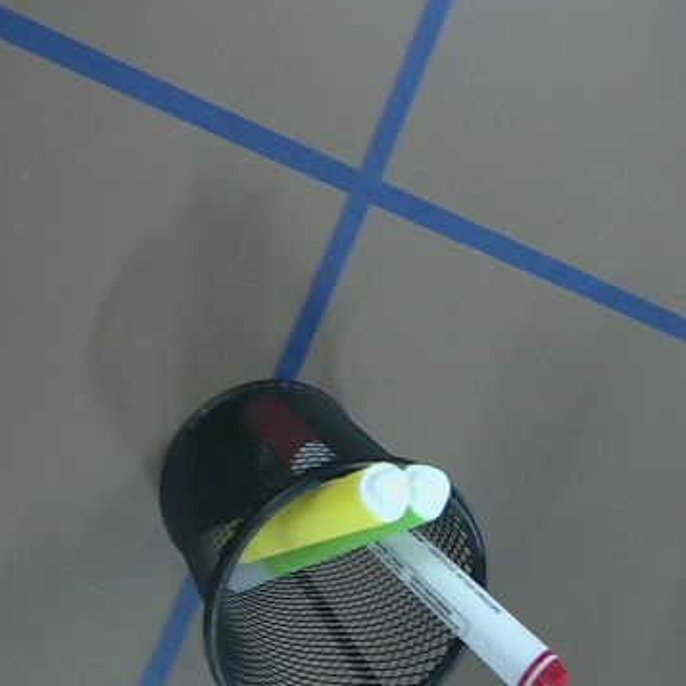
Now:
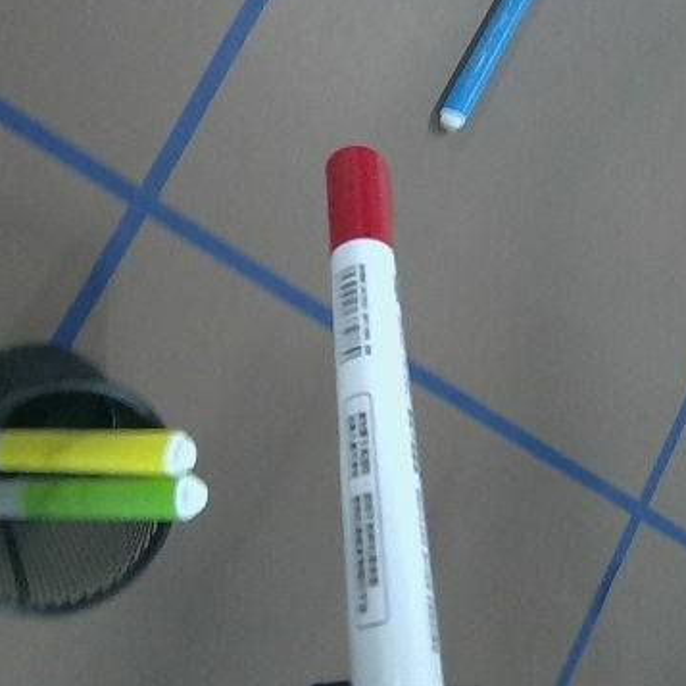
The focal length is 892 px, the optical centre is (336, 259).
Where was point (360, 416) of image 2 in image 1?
moved
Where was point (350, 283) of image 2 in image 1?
moved
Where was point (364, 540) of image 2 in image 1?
moved
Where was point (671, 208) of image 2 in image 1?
out of view
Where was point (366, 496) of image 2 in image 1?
moved
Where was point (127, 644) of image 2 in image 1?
out of view
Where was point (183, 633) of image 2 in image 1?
out of view
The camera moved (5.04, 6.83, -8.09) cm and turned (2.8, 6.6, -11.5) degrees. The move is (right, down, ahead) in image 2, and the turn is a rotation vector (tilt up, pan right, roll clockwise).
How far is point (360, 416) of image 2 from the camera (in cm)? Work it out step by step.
Same point in image 1: it moved, so can't triangulate
Estimated depth ≈ 17.2 cm
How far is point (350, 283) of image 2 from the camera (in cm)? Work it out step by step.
Same point in image 1: it moved, so can't triangulate
Estimated depth ≈ 19.2 cm
